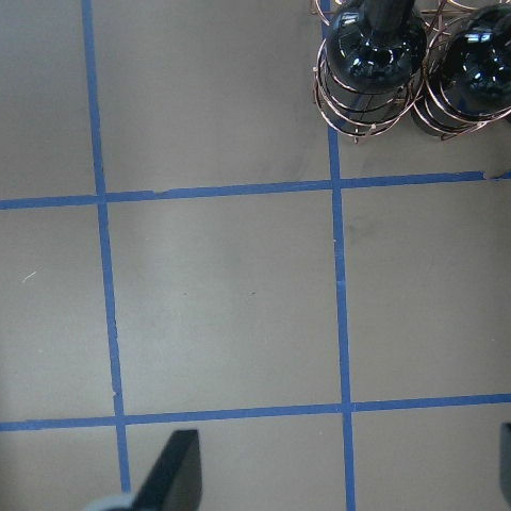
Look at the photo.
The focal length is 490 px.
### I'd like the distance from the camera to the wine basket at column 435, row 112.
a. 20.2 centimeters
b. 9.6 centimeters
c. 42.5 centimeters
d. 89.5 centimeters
c.

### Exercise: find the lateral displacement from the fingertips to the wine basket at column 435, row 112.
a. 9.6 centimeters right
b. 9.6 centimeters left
a.

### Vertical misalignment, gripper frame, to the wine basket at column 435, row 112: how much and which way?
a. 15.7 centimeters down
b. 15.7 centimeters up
b.

